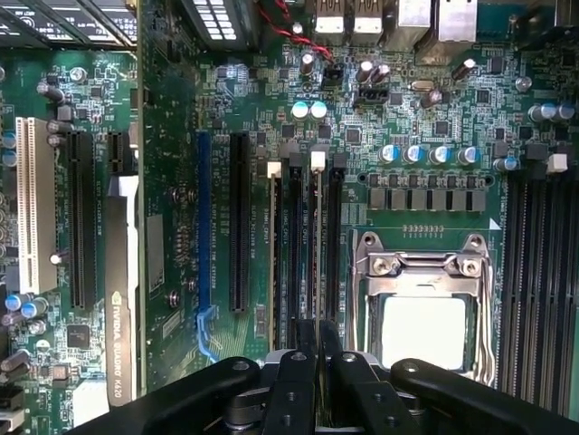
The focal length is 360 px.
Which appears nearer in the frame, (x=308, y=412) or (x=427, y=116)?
(x=308, y=412)

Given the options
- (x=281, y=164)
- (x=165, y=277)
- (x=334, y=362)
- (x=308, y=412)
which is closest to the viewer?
(x=308, y=412)

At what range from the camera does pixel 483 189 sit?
185 millimetres

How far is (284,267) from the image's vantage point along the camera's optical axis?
184mm

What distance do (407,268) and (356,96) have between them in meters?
0.091

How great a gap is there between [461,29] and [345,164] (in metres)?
0.075

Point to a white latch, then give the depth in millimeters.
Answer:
(317, 161), 165 millimeters

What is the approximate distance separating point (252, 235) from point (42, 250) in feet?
0.341

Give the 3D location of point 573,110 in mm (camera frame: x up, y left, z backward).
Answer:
(56, -143, -177)

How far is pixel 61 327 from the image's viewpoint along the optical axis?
0.189 m

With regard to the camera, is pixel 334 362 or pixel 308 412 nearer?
pixel 308 412

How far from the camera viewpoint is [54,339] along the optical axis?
0.189 metres

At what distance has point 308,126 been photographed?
0.183 metres

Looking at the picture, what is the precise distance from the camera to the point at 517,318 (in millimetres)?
187

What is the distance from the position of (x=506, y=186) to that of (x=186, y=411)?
0.598 feet

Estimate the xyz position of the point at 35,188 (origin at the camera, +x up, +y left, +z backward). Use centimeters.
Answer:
(1.6, 12.2, -17.0)

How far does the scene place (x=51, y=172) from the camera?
7.03 inches

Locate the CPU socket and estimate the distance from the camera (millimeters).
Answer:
[422, 313], 182 millimeters

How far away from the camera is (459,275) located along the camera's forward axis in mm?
184
